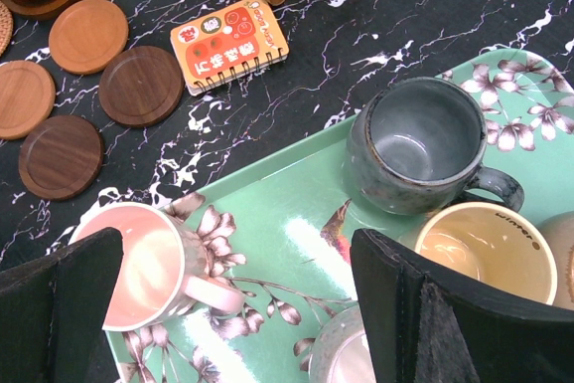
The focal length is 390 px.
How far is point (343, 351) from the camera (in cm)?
24.0
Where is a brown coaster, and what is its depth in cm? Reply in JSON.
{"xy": [63, 151], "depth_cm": 39.0}
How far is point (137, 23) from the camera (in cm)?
42.1
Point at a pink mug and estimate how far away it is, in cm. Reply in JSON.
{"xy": [162, 279], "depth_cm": 34.2}
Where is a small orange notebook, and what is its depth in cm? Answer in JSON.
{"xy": [237, 40], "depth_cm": 38.7}
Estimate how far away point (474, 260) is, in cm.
30.8
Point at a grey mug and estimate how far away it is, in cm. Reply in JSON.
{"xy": [416, 141], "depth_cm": 34.4}
